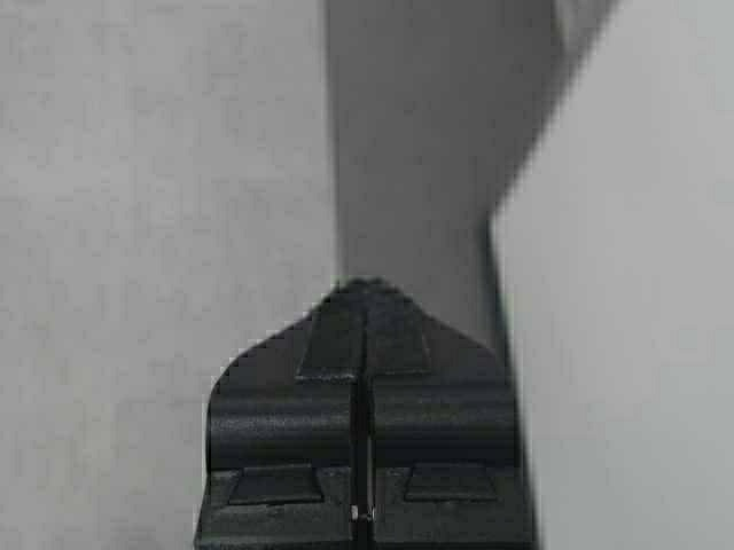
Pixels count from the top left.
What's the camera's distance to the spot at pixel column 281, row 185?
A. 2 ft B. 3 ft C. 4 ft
C
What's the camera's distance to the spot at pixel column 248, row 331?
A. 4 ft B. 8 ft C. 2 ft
A
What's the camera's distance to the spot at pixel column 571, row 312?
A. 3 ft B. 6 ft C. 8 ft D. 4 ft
A
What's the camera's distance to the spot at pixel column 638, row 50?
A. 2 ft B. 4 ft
A
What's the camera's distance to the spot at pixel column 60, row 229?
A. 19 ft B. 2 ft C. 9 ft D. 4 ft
D
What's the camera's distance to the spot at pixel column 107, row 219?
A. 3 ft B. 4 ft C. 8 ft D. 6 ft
B
